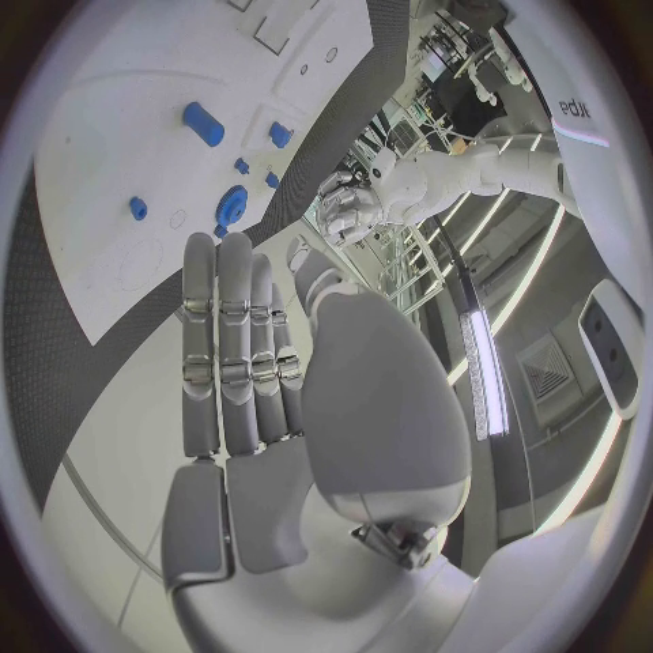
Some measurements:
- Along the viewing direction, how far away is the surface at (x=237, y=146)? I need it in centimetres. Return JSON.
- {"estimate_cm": 18}
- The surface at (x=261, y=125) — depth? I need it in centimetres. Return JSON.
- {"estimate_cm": 17}
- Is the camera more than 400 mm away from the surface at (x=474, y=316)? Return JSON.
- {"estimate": true}
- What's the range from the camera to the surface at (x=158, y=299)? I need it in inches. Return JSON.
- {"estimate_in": 9}
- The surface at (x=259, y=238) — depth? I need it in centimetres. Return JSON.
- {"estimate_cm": 53}
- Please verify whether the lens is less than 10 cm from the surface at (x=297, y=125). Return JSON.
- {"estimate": false}
